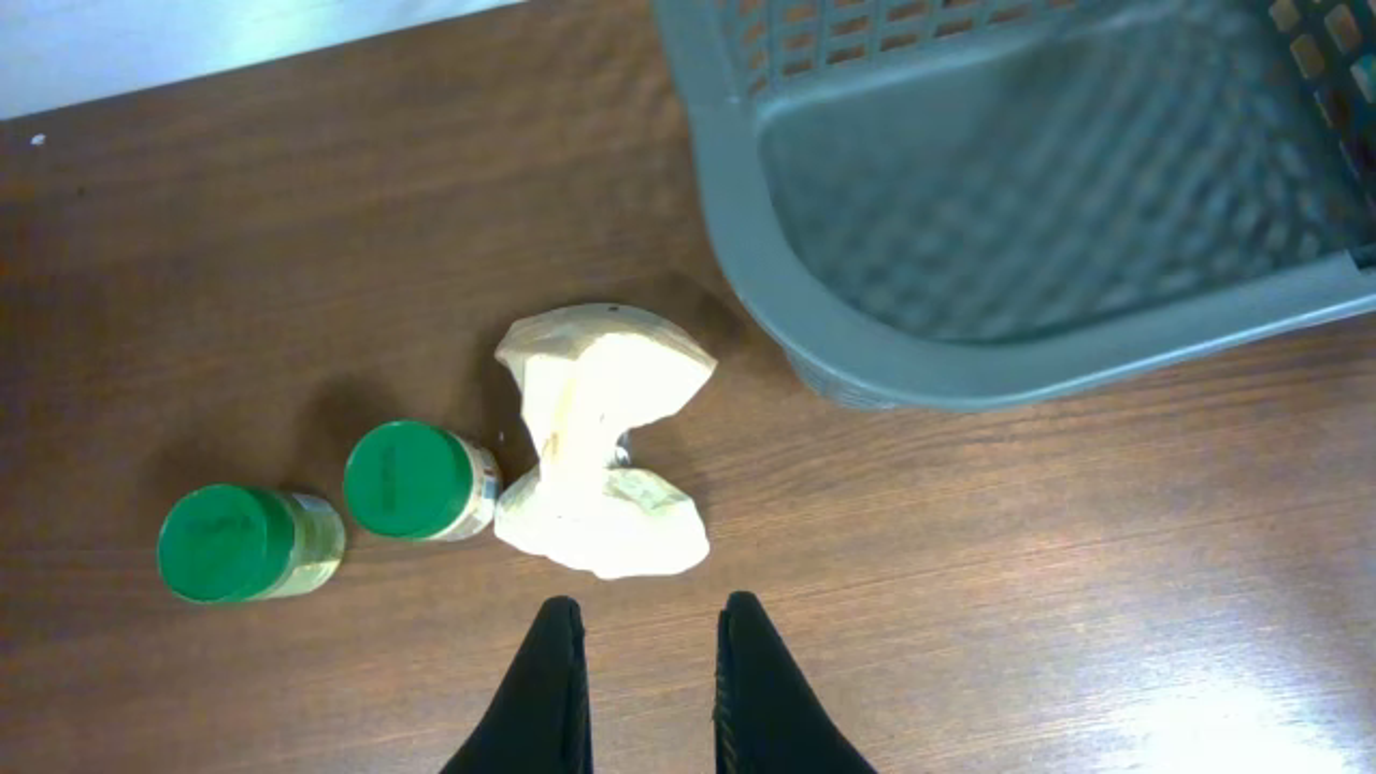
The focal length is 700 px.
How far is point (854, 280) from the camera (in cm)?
45.4
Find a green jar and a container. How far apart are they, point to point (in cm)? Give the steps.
Green jar: at (250, 540), depth ≈ 38.5 cm
Container: at (422, 476), depth ≈ 38.6 cm
Gap across the image ≈ 10.2 cm
Depth gap = 38.6 - 38.5 = 0.1 cm
Distance = √(gap across the image² + depth gap²) = √(10.2² + 0.1²) = 10.2 cm
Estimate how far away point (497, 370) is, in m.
0.485
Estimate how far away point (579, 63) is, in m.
0.534
